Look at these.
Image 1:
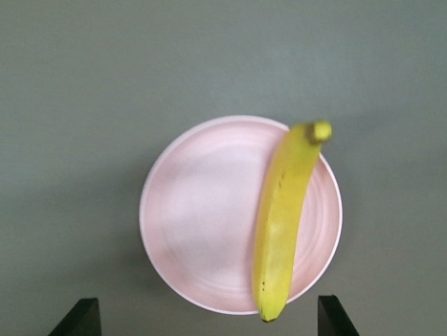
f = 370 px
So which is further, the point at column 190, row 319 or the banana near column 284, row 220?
the point at column 190, row 319
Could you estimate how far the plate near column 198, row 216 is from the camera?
14.9 inches
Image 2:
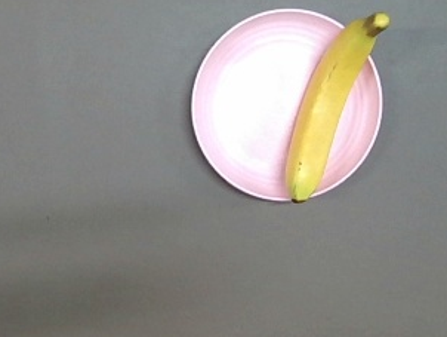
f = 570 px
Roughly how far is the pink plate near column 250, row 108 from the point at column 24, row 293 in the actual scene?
12.8 inches
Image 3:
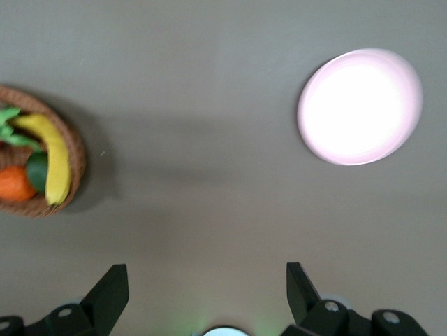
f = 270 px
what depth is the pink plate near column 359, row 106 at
19.0 inches
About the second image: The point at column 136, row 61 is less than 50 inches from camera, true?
yes
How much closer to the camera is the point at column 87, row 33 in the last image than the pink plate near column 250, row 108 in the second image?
4.7 inches
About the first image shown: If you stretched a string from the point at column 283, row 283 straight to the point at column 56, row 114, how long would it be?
11.0 inches
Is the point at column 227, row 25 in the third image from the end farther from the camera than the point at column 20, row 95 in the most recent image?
no
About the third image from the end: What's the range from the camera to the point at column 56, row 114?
14.9 inches
